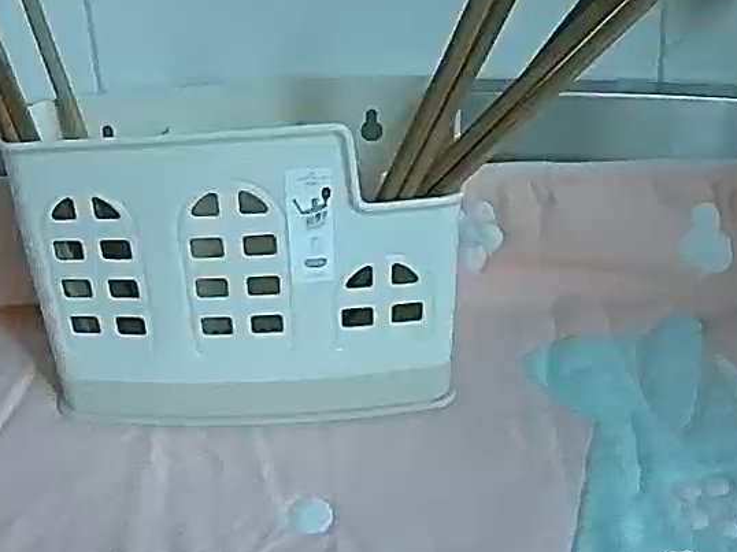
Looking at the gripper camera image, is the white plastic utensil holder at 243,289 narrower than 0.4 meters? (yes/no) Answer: yes
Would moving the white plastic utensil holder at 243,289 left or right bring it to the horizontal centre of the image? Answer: right
